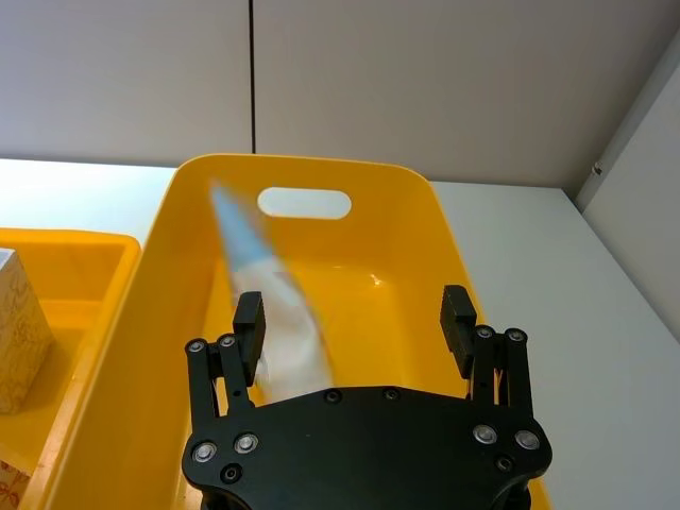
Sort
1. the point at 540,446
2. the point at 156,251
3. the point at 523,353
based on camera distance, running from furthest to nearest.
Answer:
1. the point at 156,251
2. the point at 523,353
3. the point at 540,446

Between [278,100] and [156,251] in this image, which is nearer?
[156,251]

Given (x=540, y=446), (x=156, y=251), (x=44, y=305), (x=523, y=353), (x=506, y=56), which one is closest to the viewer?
(x=540, y=446)

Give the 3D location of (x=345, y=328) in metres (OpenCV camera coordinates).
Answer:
(0.003, 0.063, 0.350)

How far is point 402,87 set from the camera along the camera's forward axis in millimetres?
453

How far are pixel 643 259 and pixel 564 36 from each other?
258 mm

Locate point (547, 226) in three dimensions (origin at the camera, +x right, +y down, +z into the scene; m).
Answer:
(0.245, -0.032, 0.496)

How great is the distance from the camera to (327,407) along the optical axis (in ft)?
0.386

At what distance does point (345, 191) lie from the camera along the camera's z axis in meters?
0.340

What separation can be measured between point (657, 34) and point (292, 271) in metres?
0.430

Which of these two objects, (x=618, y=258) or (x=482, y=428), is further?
(x=618, y=258)

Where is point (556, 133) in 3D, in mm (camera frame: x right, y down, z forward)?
(253, -142, 490)

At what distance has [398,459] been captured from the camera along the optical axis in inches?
4.09

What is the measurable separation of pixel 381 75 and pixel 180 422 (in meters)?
0.377

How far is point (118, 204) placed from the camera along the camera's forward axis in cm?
44.6

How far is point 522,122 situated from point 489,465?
46.5 cm

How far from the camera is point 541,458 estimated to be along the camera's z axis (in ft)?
0.339

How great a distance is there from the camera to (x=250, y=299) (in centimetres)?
17.0

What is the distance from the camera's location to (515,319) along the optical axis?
387 mm

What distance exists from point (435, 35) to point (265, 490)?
43.4 centimetres

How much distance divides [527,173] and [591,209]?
10.4 centimetres

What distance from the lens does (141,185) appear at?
47.1cm
